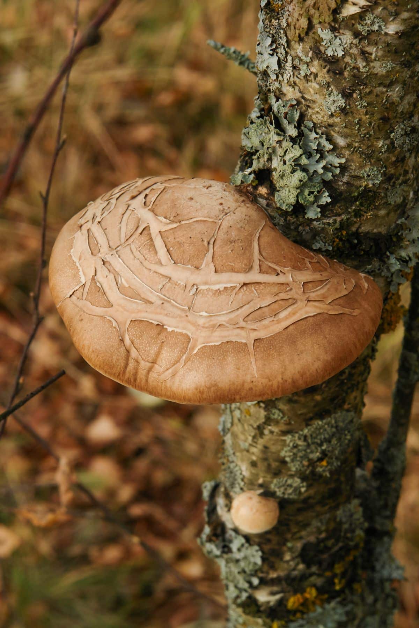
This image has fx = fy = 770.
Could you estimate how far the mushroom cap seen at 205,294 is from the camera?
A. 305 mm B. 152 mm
A
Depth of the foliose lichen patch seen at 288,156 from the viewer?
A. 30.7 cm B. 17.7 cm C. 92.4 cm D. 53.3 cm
A
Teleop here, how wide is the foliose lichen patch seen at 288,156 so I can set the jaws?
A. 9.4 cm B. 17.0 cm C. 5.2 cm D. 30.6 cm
C
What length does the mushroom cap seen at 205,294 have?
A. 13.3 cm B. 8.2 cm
A
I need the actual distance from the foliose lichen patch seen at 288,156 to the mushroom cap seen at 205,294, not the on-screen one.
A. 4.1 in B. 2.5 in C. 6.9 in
B
